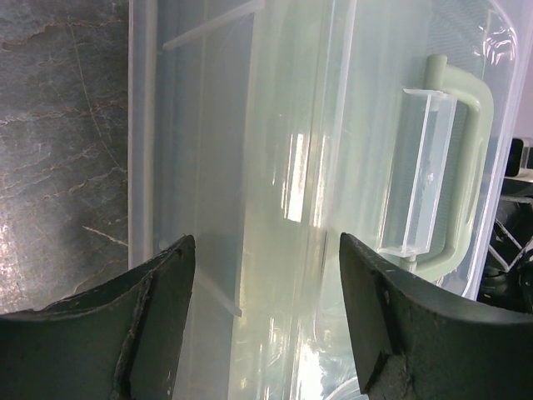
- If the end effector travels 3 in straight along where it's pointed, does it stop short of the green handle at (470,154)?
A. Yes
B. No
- B
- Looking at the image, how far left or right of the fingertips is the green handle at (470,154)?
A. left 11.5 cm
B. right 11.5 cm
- B
